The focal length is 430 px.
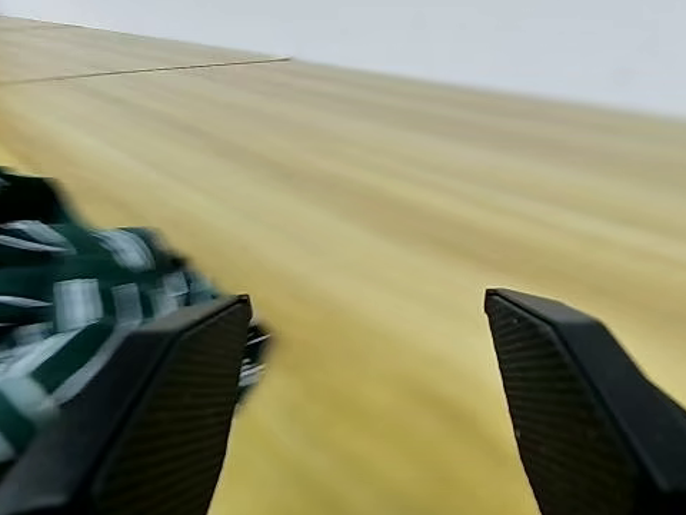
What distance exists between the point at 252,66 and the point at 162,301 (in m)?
0.76

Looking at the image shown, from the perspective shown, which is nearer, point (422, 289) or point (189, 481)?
point (189, 481)

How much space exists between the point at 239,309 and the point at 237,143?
424 mm

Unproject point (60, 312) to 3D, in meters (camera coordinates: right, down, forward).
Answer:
(-0.113, 0.022, 0.188)

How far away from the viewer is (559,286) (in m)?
0.26

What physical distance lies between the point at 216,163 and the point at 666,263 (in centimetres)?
39.3

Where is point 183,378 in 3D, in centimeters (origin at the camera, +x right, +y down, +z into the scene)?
(-2.5, 1.9, 7.3)

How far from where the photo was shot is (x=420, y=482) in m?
0.16

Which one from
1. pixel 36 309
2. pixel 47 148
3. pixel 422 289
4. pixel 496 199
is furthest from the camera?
pixel 47 148

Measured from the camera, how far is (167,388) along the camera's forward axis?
6.8cm

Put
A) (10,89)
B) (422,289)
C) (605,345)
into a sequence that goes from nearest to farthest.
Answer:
(605,345) → (422,289) → (10,89)

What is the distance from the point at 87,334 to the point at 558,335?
0.556ft

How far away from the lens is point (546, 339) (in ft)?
0.23

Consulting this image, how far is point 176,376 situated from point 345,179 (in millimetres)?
345

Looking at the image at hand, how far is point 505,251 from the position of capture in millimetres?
295

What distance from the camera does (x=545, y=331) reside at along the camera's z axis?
0.07 m

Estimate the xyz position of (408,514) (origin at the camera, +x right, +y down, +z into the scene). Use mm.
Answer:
(23, 91, 153)

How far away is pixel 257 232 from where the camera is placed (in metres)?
0.33

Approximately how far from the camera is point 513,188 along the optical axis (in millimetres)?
375

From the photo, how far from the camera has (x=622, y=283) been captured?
25.9 cm

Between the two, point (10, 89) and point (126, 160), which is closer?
point (126, 160)

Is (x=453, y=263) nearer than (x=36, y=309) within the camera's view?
No

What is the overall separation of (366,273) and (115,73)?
0.74 meters
